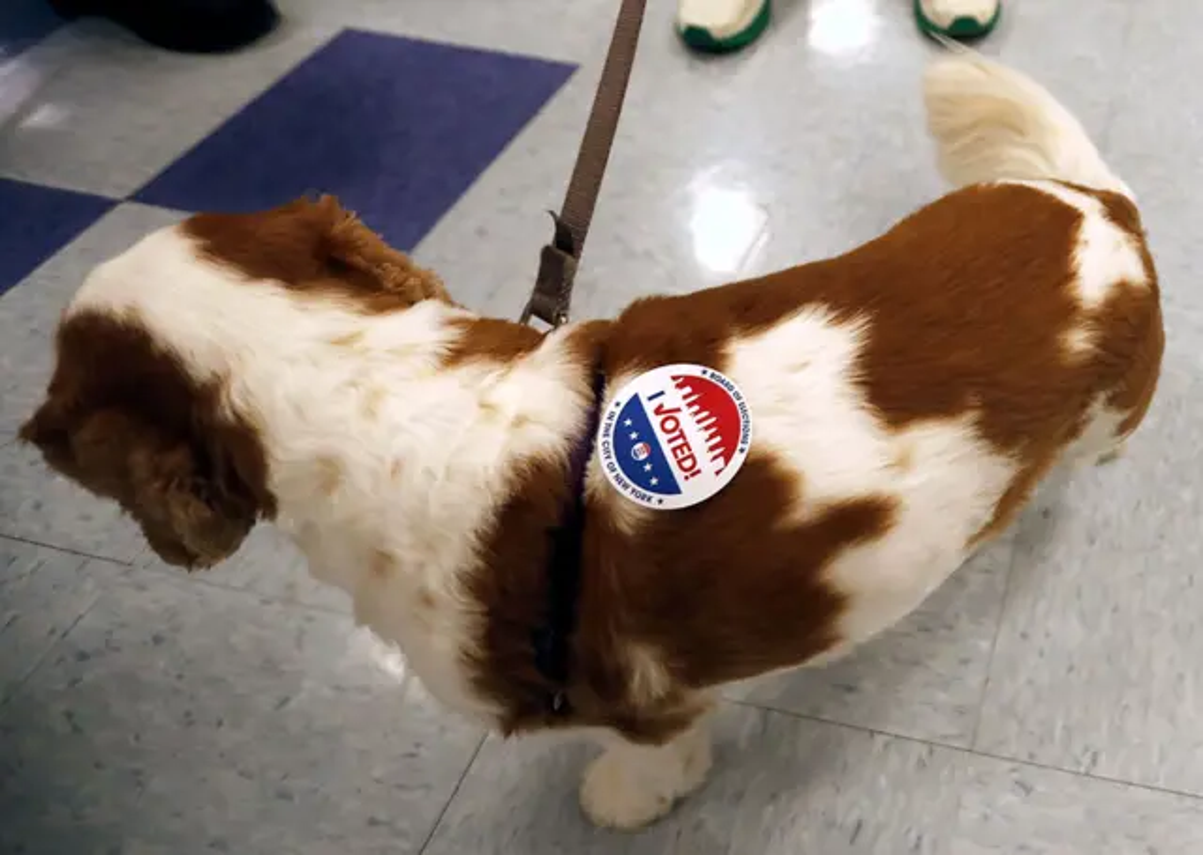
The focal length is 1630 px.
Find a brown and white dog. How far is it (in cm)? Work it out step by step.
Location: (502, 421)
Edges: (61, 468), (1151, 374)
Size in pixels = √((1151 - 61)² + (468 - 374)²) = 1094 px
Physical size ≈ 53.0 cm
Distance from the camera = focal length × physical size / size in pixels = 1630 × 53.0 / 1094 = 79.0 cm
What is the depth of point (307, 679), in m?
1.080
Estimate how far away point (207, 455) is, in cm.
78.3
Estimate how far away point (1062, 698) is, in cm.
101.1
